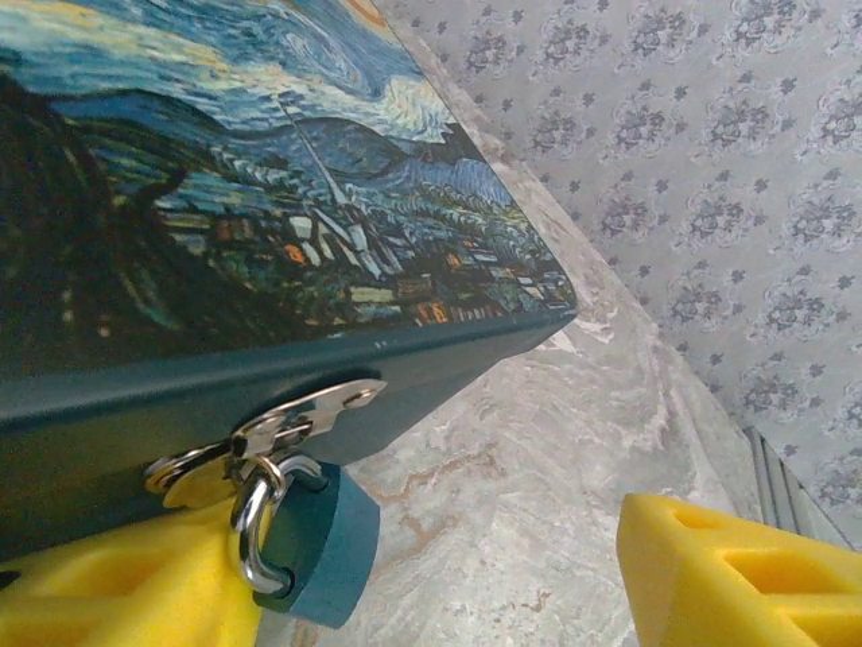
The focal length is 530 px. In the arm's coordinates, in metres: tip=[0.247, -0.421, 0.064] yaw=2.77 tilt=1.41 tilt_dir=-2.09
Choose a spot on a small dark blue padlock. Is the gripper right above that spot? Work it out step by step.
Small dark blue padlock: at (310, 573)
Going straight down, the gripper lands at: (297, 611)
Error right in the image ≈ -0.018 m, after correcting for the viewing angle (in raw pixels, the point is right of the landing spot)
Error up in the image ≈ -0.010 m, after correcting for the viewing angle (in raw pixels, the point is above the landing spot)
Image right, in the arm's axes = (cos(yaw), sin(yaw)) = (cos(2.77), sin(2.77)) = (-0.932, 0.363)
Image up, in the arm's axes = (-sin(yaw), cos(yaw)) = (-0.363, -0.932)
Move = error right · image right + error up · image up = -0.018 · (-0.932, 0.363) + (-0.010) · (-0.363, -0.932) = (0.020, 0.003) m
New position = tip + move = (0.247, -0.421) + (0.020, 0.003) = (0.267, -0.418) m
Distance to move = √(0.020² + 0.003²) = 0.02022 m
Lined up (within 0.02 m)? 0.02022 ≥ 0.02, so no
